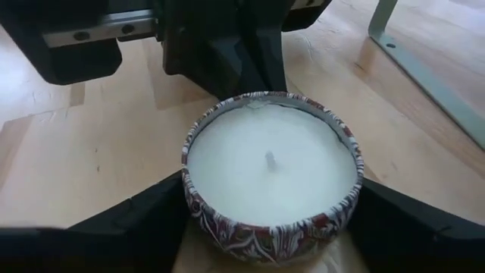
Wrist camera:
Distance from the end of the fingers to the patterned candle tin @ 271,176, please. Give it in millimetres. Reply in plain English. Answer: The patterned candle tin @ 271,176 lies roughly 22 millimetres from the fingertips.
